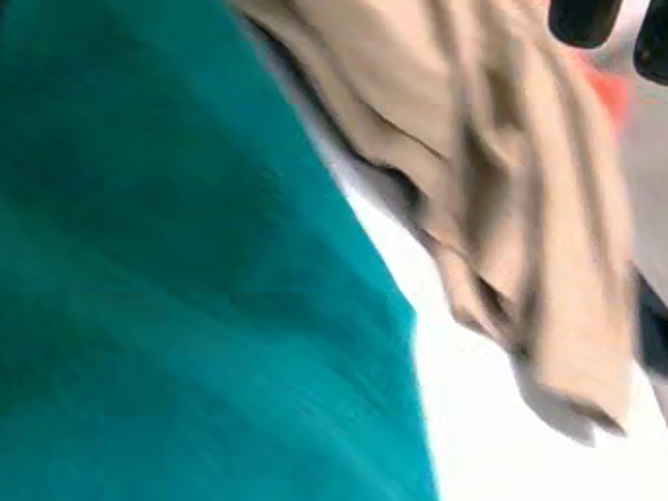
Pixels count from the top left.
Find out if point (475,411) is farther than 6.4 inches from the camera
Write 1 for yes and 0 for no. 1
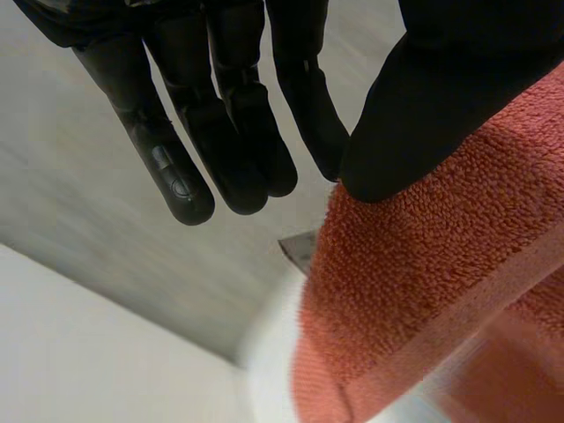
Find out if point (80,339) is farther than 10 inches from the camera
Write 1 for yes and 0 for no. 1
